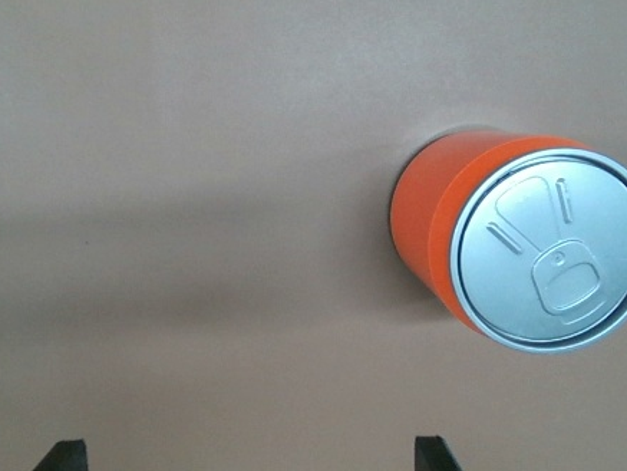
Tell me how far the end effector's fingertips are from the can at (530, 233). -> Around 0.333 m to the can at (530, 233).
